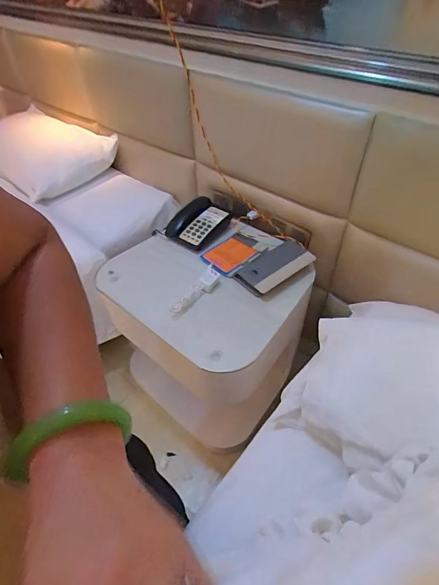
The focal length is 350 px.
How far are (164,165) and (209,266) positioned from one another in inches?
24.60

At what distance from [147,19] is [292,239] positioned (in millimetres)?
825

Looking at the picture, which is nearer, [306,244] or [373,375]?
[373,375]

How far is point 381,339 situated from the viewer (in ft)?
2.487

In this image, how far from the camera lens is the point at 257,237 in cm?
120.7

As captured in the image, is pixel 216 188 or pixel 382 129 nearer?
pixel 382 129

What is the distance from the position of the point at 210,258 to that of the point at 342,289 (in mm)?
481

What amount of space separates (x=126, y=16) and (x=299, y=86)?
0.670 m

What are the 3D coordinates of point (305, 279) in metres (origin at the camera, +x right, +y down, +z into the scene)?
(0.257, -0.038, 1.064)

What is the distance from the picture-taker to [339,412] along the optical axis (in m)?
0.705

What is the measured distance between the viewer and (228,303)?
101.8 centimetres

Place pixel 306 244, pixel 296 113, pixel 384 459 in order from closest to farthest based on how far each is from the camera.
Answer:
pixel 384 459 → pixel 296 113 → pixel 306 244

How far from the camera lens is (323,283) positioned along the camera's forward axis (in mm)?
1280

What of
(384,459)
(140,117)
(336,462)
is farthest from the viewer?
(140,117)

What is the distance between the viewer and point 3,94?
1912mm

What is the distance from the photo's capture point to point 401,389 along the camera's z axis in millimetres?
670

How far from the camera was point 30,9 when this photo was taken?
4.798 feet

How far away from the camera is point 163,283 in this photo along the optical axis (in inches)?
42.15

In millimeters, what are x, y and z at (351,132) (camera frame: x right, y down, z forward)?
(375, -454, 1004)

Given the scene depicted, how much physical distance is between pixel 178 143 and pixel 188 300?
2.347 ft

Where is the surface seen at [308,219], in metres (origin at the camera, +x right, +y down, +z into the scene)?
(0.298, -0.245, 1.179)

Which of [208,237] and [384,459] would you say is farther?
[208,237]

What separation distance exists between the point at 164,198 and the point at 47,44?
0.828m
